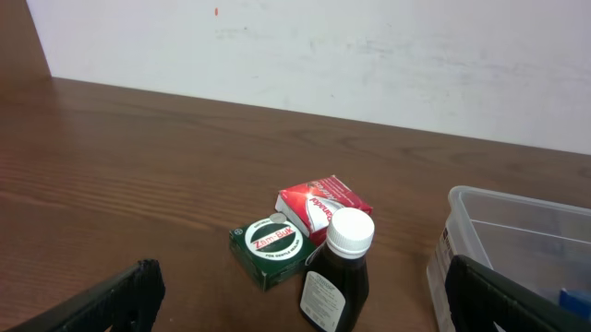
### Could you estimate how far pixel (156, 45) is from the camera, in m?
0.554m

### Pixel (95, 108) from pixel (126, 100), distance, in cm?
5.5cm

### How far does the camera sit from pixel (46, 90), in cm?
56.4cm

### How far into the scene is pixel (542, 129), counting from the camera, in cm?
57.6cm

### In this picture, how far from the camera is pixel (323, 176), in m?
0.436m

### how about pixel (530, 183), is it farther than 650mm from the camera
No

